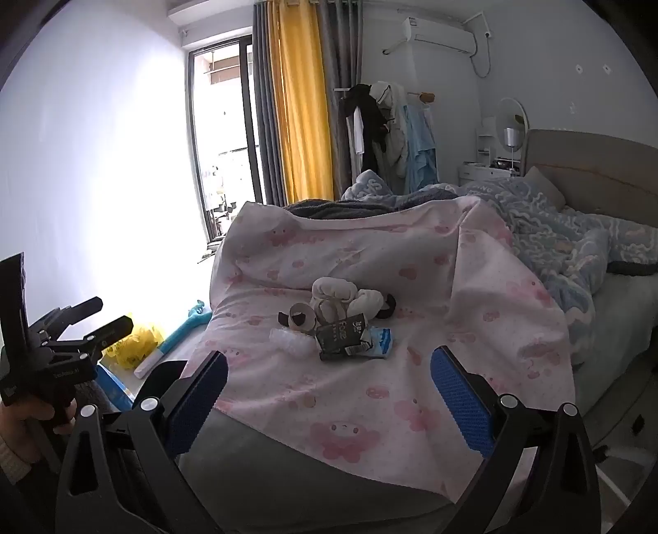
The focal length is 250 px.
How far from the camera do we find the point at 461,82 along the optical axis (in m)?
1.78

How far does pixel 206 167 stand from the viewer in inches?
89.95

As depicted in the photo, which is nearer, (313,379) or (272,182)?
(313,379)

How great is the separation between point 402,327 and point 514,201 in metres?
1.16

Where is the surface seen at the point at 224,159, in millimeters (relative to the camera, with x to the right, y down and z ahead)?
(-1266, -1431, 2641)

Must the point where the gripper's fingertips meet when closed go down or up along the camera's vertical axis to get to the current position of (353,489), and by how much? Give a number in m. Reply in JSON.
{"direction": "down", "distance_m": 0.161}

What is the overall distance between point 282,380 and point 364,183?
77.0 cm

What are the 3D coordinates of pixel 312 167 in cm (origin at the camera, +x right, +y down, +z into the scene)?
(-14.0, -95.4, 205.1)

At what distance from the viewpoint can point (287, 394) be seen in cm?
27.2

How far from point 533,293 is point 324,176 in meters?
2.08

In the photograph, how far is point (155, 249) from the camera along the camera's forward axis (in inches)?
58.17

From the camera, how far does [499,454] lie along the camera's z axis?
41 mm

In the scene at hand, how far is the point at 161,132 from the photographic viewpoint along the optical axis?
1.46 metres

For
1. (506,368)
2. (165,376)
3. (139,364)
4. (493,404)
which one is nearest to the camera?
(493,404)

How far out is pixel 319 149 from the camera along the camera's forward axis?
1979mm

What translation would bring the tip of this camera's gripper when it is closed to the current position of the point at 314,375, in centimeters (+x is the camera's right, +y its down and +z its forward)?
(-1.9, 8.8, 17.4)

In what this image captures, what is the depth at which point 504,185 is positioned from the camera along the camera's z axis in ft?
3.89

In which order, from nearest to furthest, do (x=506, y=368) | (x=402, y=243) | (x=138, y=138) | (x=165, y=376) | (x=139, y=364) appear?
(x=506, y=368)
(x=402, y=243)
(x=165, y=376)
(x=139, y=364)
(x=138, y=138)

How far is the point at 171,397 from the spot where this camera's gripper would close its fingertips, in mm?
83

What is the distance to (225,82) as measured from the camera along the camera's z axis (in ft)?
7.24

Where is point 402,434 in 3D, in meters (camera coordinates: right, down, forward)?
(0.075, 0.162, 0.215)

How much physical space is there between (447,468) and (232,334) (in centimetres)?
36.3

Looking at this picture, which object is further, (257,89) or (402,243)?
(257,89)

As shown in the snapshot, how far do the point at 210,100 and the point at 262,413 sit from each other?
334.2 centimetres

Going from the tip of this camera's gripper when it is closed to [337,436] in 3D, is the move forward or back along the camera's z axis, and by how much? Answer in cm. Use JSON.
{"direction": "forward", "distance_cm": 9.7}

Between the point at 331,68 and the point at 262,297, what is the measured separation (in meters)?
2.19

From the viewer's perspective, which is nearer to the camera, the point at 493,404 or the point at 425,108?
the point at 493,404
